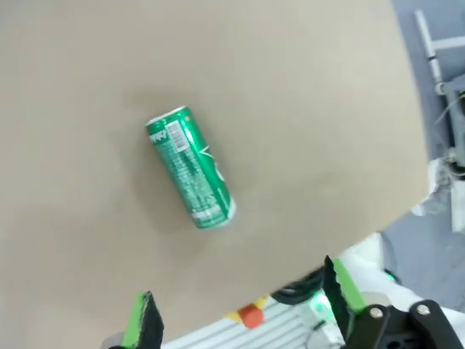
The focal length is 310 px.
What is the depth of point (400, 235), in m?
1.745
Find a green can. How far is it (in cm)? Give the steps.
Location: (177, 137)
Edge pixels: (165, 114), (222, 226)
Apparent span = √((222 - 165)² + (226 - 114)²) = 126 px
Real span ≈ 12.9 cm
Distance = focal length × real span / apparent span = 310 × 12.9 / 126 = 31.7 cm
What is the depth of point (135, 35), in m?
0.310
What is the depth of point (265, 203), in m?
0.393
